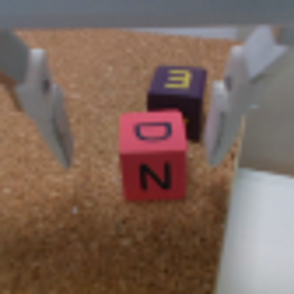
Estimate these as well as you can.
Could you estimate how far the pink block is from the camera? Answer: 7.1 inches
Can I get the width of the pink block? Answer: 1.2 inches
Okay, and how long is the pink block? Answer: 1.8 inches
